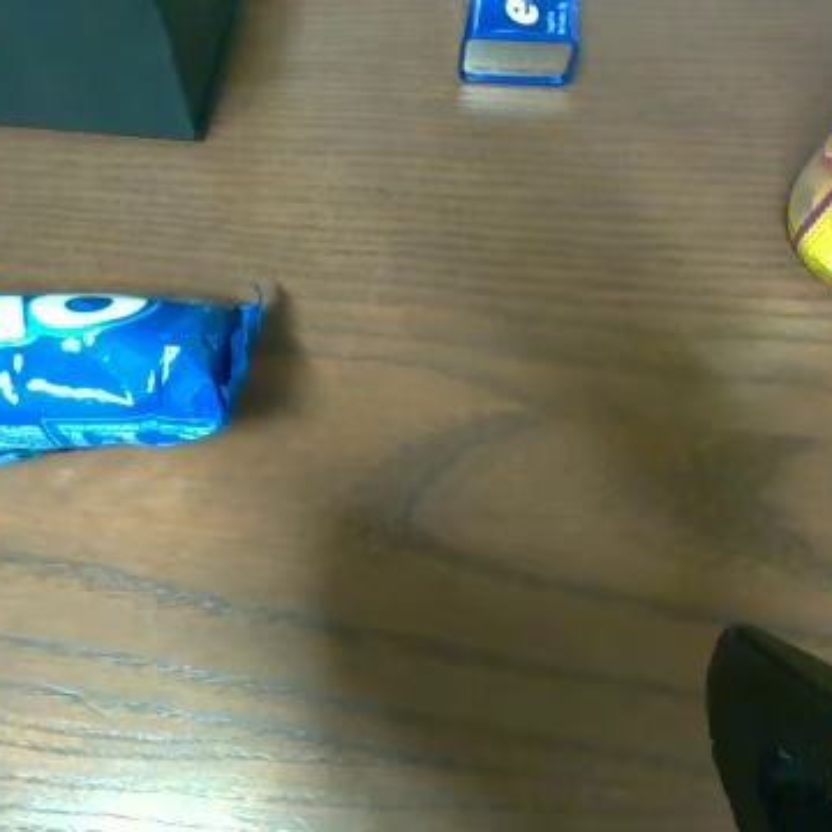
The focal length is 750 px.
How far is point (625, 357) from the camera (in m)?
0.224
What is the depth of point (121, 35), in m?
0.217
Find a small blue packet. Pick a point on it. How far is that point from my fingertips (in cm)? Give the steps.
Where the fingertips would meet: pixel (333, 688), depth ≈ 9.5 cm
Small blue packet: pixel (518, 47), depth ≈ 25.0 cm
Ahead = object depth - fingertip depth = 25.0 - 9.5 = 15.5 cm
Right of the fingertips ≈ 6.2 cm
Down from the fingertips ≈ -15.8 cm
Straight-line distance = √(ahead² + right² + down²) = √(15.5² + 6.2² + (-15.8)²) = 23.0 cm
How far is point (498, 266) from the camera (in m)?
0.238
